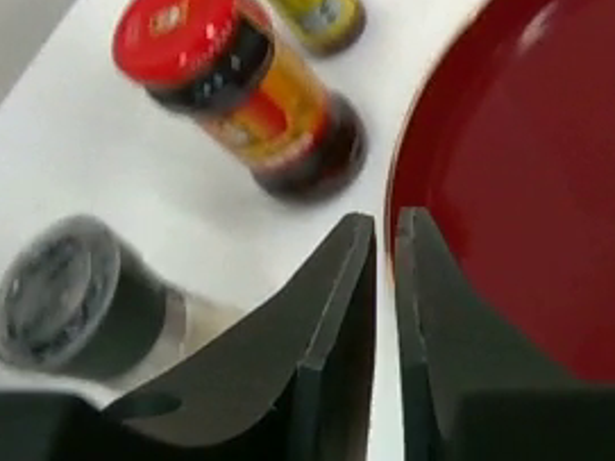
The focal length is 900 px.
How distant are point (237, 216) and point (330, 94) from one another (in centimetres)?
9.5

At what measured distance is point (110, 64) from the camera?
637 millimetres

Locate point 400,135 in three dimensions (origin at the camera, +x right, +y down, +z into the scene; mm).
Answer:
(46, -47, 439)

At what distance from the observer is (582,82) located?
16.68 inches

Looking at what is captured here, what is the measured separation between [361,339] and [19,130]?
0.608 m

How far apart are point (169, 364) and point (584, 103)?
22.4cm

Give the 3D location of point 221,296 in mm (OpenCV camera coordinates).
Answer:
(-44, 34, 493)

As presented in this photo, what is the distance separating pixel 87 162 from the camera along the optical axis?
602 millimetres

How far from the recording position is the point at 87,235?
36.4cm

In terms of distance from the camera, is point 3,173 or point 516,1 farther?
point 3,173

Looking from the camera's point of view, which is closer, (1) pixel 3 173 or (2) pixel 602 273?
(2) pixel 602 273

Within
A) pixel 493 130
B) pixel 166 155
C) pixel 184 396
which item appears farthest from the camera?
pixel 166 155

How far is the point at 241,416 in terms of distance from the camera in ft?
0.233

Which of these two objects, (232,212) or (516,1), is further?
(232,212)

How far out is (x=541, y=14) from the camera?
451 millimetres

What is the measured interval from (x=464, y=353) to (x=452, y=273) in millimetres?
27

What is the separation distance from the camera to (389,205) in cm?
42.4

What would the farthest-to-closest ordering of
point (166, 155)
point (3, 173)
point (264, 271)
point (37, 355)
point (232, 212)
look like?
1. point (3, 173)
2. point (166, 155)
3. point (232, 212)
4. point (264, 271)
5. point (37, 355)

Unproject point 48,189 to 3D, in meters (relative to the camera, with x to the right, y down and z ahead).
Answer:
(-0.168, -0.028, 0.611)

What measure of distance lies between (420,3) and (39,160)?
11.28 inches

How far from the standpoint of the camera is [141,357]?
369 mm

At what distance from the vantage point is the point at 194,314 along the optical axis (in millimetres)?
399
